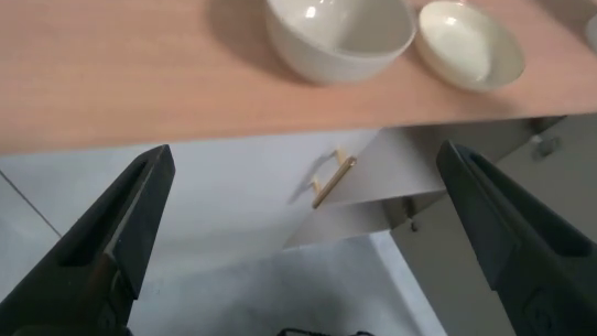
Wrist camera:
**Which sits in front relative to the camera, pixel 469,1 or pixel 387,331?
Options: pixel 387,331 | pixel 469,1**
pixel 469,1

**Report the depth value at pixel 411,325.
Options: 109.3 cm | 184.1 cm | 65.0 cm | 38.6 cm**
109.3 cm

**distance from pixel 378,180 to pixel 583,184?
Options: 90.8 cm | 54.8 cm | 33.1 cm | 150.5 cm**
33.1 cm

**How far away from the viewer does pixel 583,184 sit?
Options: 40.0 cm | 57.8 cm**
57.8 cm

**Can you tell if pixel 372,269 is more than 50 cm away from the camera?
Options: No | Yes**
Yes

**Identify the one closer to the camera: pixel 378,180 or pixel 563,74.
Options: pixel 378,180 | pixel 563,74**
pixel 563,74

**Find the distance between pixel 563,74 and pixel 469,1.
Options: 7.5 cm | 1.6 cm | 16.4 cm | 3.4 cm**
16.4 cm

**Determine the distance from pixel 411,325 to pixel 387,331.
Options: 8.7 cm | 18.6 cm | 6.0 cm | 12.7 cm**
8.7 cm

